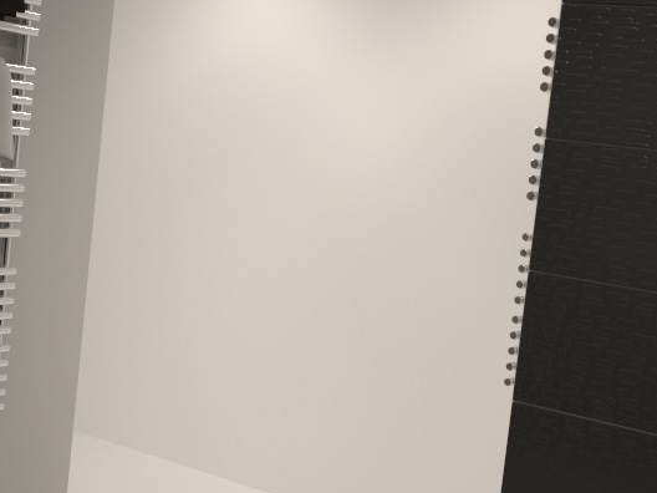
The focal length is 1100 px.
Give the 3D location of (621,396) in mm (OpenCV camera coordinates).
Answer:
(589, 302, 2177)

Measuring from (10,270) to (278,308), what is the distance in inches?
65.0

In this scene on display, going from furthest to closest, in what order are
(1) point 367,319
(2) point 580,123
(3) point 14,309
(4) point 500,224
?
(1) point 367,319, (4) point 500,224, (3) point 14,309, (2) point 580,123

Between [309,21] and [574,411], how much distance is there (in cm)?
226

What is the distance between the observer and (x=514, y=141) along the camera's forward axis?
3.61m

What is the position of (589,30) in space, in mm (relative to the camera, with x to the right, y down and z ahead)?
(530, -441, 2204)

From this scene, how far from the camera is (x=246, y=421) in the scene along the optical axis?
14.1 feet

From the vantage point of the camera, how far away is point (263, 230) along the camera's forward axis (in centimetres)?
422

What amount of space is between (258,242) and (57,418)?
1488 millimetres

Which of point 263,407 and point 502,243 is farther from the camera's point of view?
point 263,407

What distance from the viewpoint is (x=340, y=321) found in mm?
4026

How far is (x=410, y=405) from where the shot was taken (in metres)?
3.86

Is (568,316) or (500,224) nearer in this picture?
(568,316)

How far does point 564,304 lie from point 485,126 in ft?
4.98

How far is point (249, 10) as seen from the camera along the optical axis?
13.9 feet

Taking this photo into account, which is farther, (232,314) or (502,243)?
(232,314)

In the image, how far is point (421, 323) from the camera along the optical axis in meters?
3.83

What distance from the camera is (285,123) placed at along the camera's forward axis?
4.16 metres

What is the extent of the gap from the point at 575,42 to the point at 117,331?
2912 millimetres

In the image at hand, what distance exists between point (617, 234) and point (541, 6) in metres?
1.57

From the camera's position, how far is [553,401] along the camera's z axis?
226 centimetres

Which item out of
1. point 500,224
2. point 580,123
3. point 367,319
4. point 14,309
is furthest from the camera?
point 367,319

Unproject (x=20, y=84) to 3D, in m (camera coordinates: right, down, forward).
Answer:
(-0.69, -0.37, 2.58)
